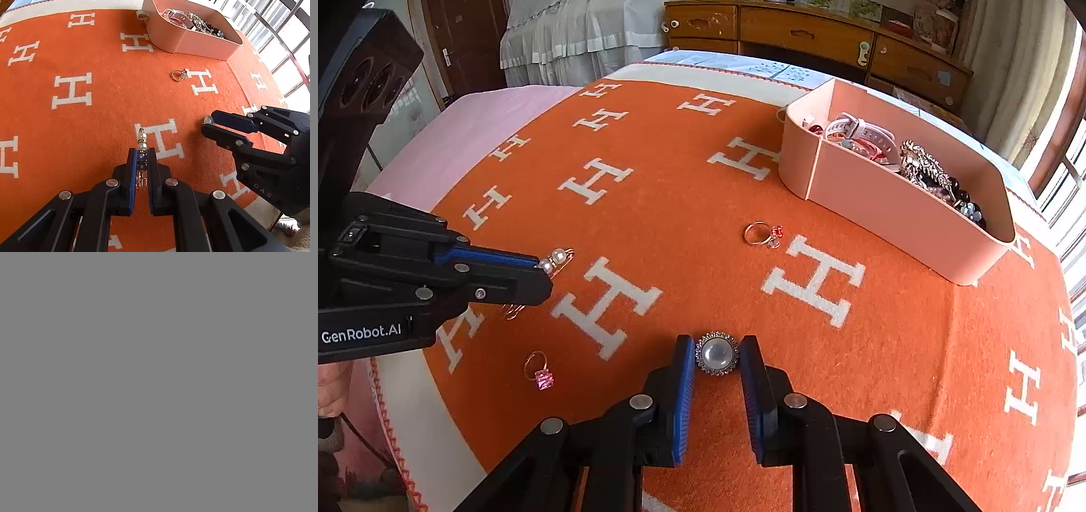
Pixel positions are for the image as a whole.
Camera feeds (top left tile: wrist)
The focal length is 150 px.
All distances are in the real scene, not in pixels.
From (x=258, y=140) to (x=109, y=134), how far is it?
8.74 inches

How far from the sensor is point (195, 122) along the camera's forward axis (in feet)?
0.59

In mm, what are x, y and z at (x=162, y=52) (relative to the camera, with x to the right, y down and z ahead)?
(13, -108, 209)

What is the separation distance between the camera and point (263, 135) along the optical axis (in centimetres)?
21.5

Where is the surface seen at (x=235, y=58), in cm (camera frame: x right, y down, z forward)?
(17.5, -13.8, 27.2)

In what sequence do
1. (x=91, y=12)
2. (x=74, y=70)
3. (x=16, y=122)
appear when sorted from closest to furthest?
(x=16, y=122)
(x=74, y=70)
(x=91, y=12)

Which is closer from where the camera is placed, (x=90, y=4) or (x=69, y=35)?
(x=69, y=35)

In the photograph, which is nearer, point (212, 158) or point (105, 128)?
point (105, 128)

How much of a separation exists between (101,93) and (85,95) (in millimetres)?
18

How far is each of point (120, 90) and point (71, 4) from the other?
0.24 meters

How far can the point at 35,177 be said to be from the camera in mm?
108

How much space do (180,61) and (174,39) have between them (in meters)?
0.04

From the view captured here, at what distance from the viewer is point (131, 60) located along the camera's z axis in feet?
0.61

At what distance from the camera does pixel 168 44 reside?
0.20 m

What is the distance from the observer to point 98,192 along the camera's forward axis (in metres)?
0.07

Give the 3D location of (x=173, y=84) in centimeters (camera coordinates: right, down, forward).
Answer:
(2.5, -5.3, 19.2)

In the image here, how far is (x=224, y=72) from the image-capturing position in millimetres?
237

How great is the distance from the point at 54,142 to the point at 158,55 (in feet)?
0.58

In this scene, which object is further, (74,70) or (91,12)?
(91,12)

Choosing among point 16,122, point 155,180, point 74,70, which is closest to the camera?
point 155,180

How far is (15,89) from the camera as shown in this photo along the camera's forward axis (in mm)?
125

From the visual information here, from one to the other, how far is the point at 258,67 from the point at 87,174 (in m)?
0.41

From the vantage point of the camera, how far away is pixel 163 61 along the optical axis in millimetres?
201
